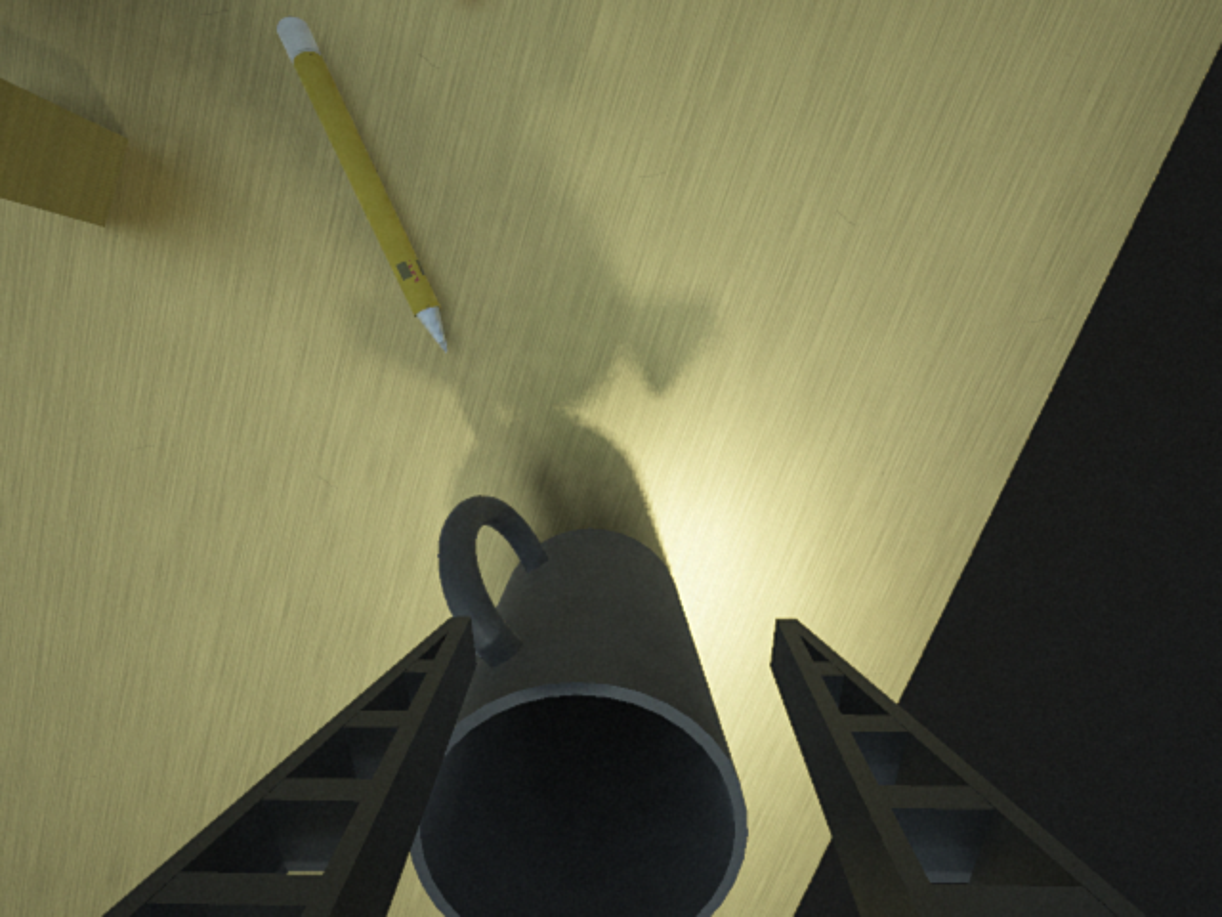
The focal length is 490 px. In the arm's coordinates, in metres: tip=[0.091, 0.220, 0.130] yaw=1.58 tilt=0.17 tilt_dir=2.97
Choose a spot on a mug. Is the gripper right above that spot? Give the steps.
Mug: pixel (577, 763)
Where the gripper would land: (614, 503)
Offset right in the picture ≈ -0.015 m
Offset up in the picture ≈ -0.086 m
Picture right, in the arm's axes = (cos(yaw), sin(yaw)) = (cos(1.58), sin(1.58)) = (-0.009, 1.000)
Picture up, in the arm's axes = (-sin(yaw), cos(yaw)) = (-1.000, -0.009)
Move = offset right * picture right + offset up * picture up = -0.015 * (-0.009, 1.000) + (-0.086) * (-1.000, -0.009) = (0.086, -0.014) m
Target = tip + move = (0.091, 0.220) + (0.086, -0.014) = (0.177, 0.206) m
Distance to move = sqrt(0.086^2 + (-0.014)^2) = 0.087 m
Lined up (within 0.02 m)? 0.087 >= 0.02, so no
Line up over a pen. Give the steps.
Pen: pixel (361, 172)
Where the gripper would land: (614, 503)
Offset right in the picture ≈ -0.088 m
Offset up in the picture ≈ 0.124 m
Picture right, in the arm's axes = (cos(yaw), sin(yaw)) = (cos(1.58), sin(1.58)) = (-0.009, 1.000)
Picture up, in the arm's axes = (-sin(yaw), cos(yaw)) = (-1.000, -0.009)
Move = offset right * picture right + offset up * picture up = -0.088 * (-0.009, 1.000) + 0.124 * (-1.000, -0.009) = (-0.123, -0.089) m
Target = tip + move = (0.091, 0.220) + (-0.123, -0.089) = (-0.032, 0.131) m
Distance to move = sqrt((-0.123)^2 + (-0.089)^2) = 0.152 m
Lined up to begin with (within 0.02 m)? 0.152 >= 0.02, so no
